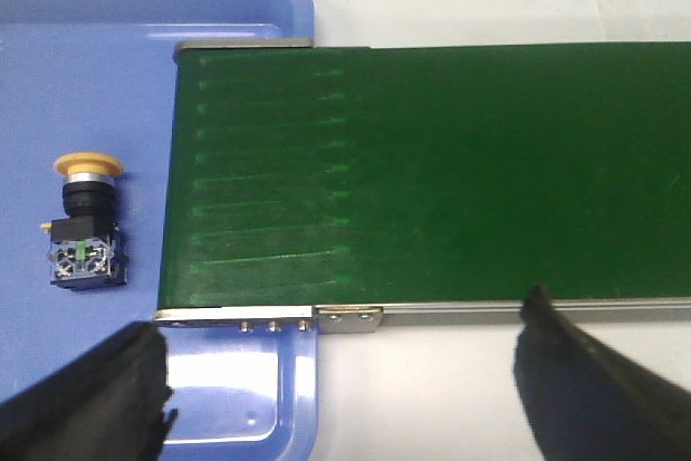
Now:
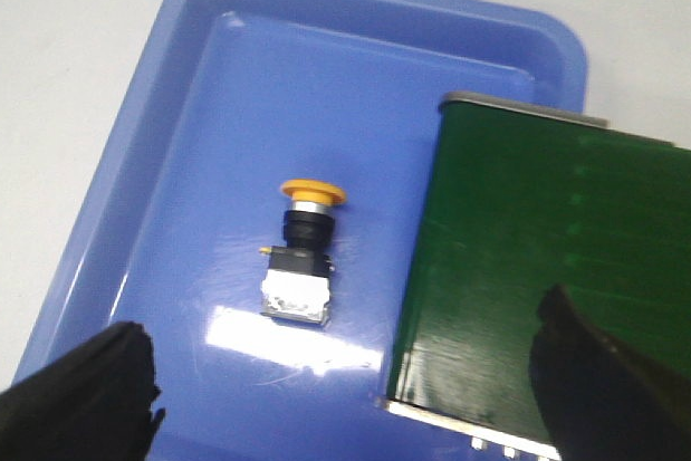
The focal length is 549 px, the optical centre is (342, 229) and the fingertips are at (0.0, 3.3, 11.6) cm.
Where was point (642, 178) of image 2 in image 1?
[348, 78]
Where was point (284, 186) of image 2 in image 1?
[55, 165]
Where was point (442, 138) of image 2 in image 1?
[179, 84]
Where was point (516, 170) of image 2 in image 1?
[243, 94]
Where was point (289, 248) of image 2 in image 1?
[69, 219]
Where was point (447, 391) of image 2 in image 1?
[213, 289]
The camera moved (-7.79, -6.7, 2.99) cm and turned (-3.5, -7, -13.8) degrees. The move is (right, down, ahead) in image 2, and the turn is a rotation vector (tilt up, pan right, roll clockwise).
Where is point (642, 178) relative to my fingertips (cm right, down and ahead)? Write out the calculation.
In image 1: (348, 78)
Lens distortion: small
With the camera's turn undone = (348, 78) rotated by (3.5, 7, 13.8) degrees = (457, 54)
Shift in x = 457 - 642 = -185 px
Pixels from centre = 457 - 342 = 115 px
Depth = (focal length × move right - pixels from centre × move ahead) / shift = (549 × (-7.79) - 115 × 2.99) / (-185) = (-4276.71 - 343.85) / (-185) = -4620.56 / (-185) = 25.0 cm
Right of the camera ≈ 13.5 cm
Down from the camera ≈ -2.3 cm
Offset = (right, down, depth) - fingertips = (13.5, -2.3, 25.0) - (0.0, 3.3, 11.6) = (13.5, -5.6, 13.4) cm
If I closed now, would that point be between the fingertips? no
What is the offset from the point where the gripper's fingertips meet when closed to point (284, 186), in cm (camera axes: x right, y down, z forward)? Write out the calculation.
In image 1: (55, 165)
Lens distortion: small
With the camera's turn undone = (55, 165) rotated by (3.5, 7, 13.8) degrees = (158, 79)
Shift in x = 158 - 284 = -126 px
Pixels from centre = 158 - 342 = -184 px
Depth = (focal length × move right - pixels from centre × move ahead) / shift = (549 × (-7.79) - (-184) × 2.99) / (-126) = (-4276.71 - (-550.16)) / (-126) = -3726.55 / (-126) = 29.6 cm
Right of the camera = (x - centre x) × depth / focal length = (284 - 342) × 29.6 / 549 = -3.1 cm
Down from the camera = (y - centre y) × depth / focal length = (186 - 229) × 29.6 / 549 = -2.3 cm
Offset = (right, down, depth) - fingertips = (-3.1, -2.3, 29.6) - (0.0, 3.3, 11.6) = (-3.1, -5.6, 18.0) cm
If I closed now, would that point be between the fingertips? no
